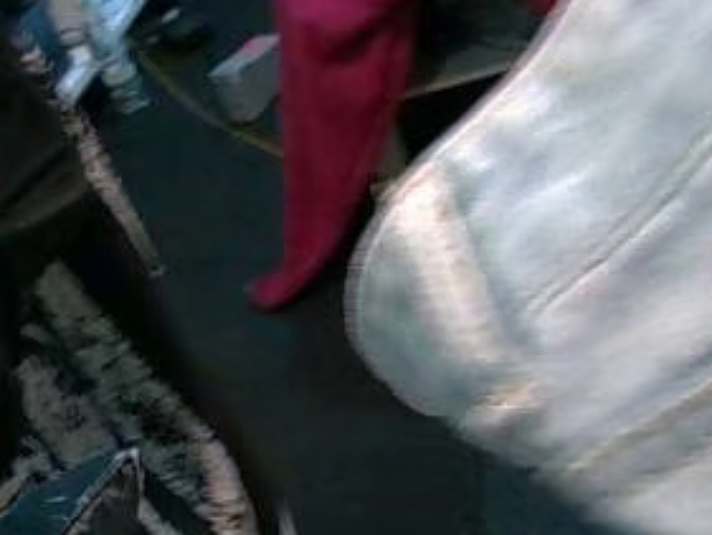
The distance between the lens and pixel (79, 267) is 30 centimetres.
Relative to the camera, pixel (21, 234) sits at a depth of 28 centimetres.
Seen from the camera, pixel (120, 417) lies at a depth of 32 centimetres.
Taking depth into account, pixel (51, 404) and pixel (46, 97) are 9 centimetres apart.
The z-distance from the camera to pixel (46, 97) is 29 centimetres.
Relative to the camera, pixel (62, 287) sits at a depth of 30 centimetres.
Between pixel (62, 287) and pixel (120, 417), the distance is 5 centimetres.
